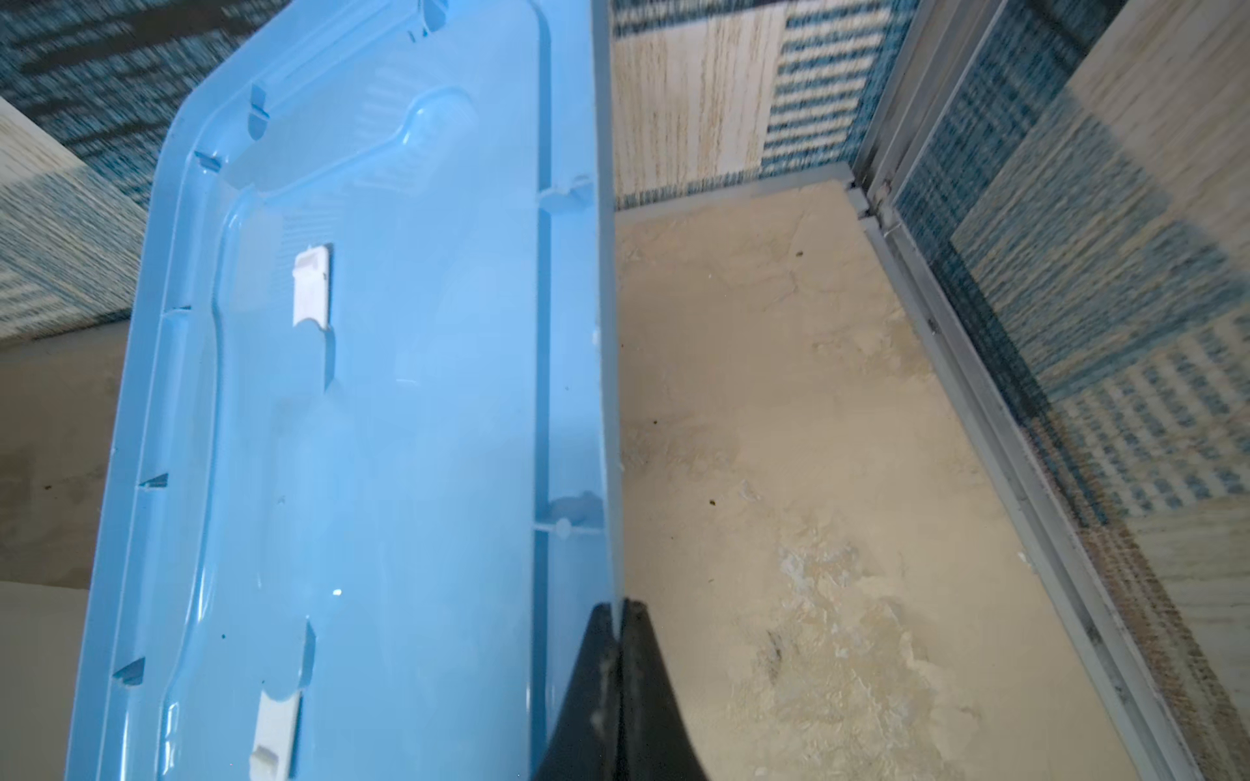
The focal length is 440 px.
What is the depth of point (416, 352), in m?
0.137
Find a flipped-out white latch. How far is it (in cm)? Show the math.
Pixel: (310, 272)
Opposite edges: (309, 319), (311, 248)
Size in pixels = √((311 - 309)² + (319 - 248)²) = 71 px
Actual size ≈ 2.7 cm
Depth = focal length × actual size / size in pixels = 440 × 2.7 / 71 = 16.7 cm
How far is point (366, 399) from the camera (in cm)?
14.4
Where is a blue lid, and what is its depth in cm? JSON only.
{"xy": [358, 554], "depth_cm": 13.4}
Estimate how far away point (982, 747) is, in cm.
20.5
